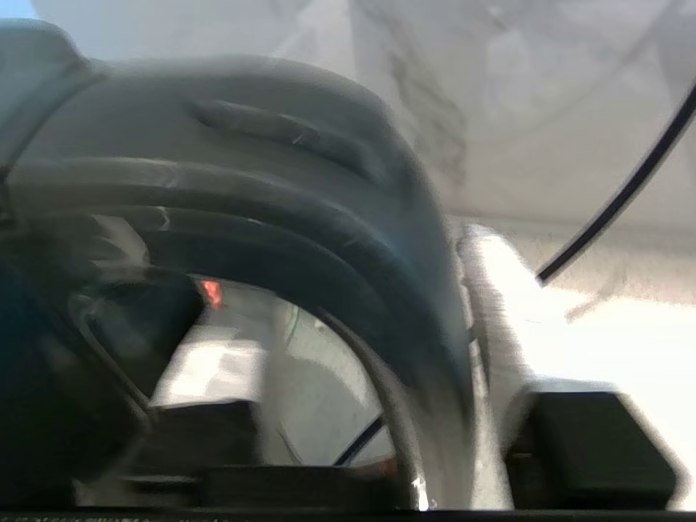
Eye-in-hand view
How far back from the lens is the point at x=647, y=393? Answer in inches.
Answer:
11 inches
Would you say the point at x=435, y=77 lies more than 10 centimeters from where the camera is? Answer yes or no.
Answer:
Yes
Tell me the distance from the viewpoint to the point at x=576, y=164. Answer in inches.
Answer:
10 inches
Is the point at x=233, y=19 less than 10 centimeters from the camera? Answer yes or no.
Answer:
No
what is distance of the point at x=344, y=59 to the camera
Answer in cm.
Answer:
26 centimeters
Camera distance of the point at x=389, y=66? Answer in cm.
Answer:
25 centimeters
